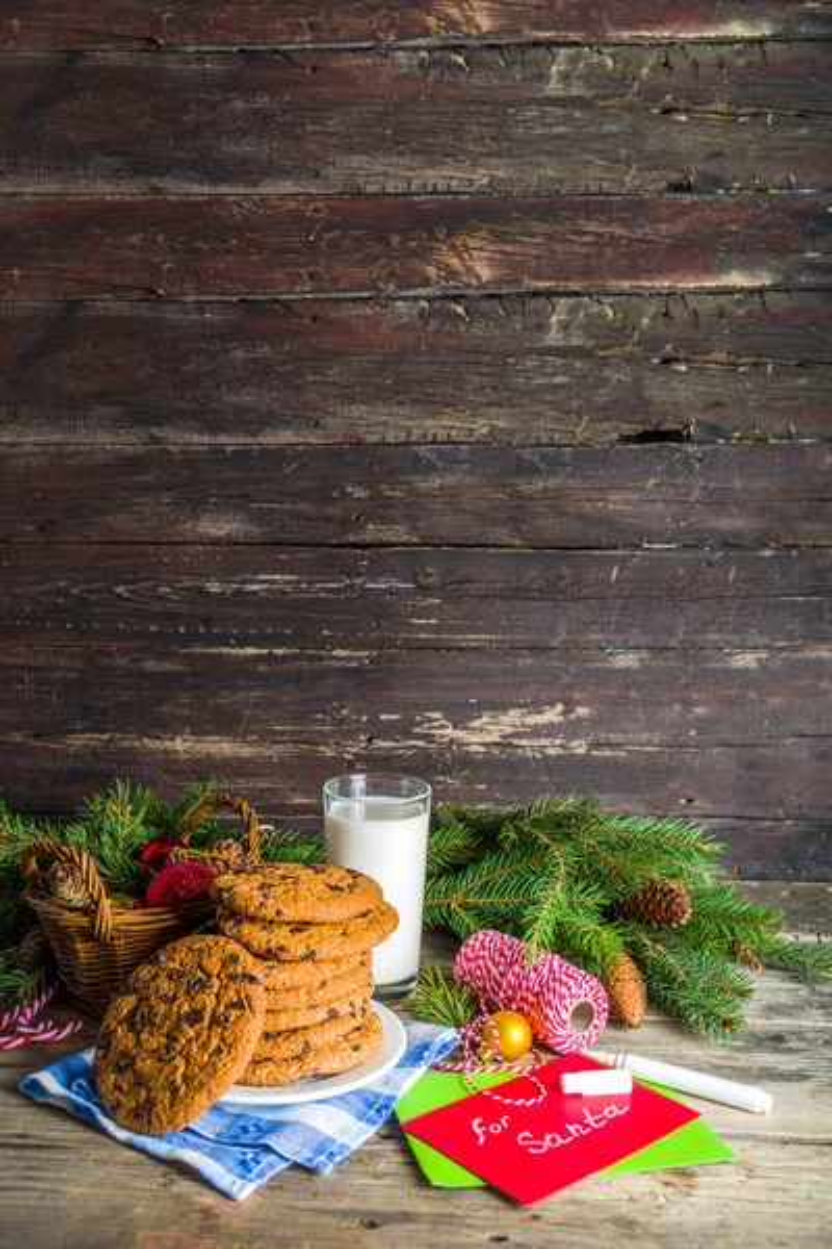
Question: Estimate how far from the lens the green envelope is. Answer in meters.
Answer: ~1.08 m

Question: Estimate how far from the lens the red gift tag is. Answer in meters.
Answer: ~1.11 m

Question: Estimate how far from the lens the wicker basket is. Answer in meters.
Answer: ~1.22 m

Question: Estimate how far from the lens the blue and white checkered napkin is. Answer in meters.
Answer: ~1.09 m

